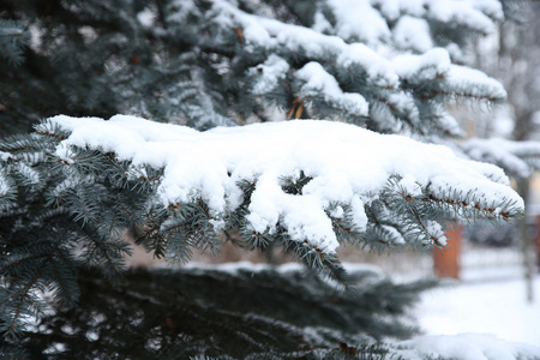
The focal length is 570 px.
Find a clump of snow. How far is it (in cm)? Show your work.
Pixel: (279, 159)
Edges: (59, 148), (520, 198)
Apparent size = sqrt((520 - 59)^2 + (198 - 148)^2) = 464 px
Physical size ≈ 60.0 cm
Distance = focal length * physical size / apparent size = 570 * 60.0 / 464 = 73.7 cm
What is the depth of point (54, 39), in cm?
96.2
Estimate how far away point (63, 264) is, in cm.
80.7
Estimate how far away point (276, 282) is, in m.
1.012
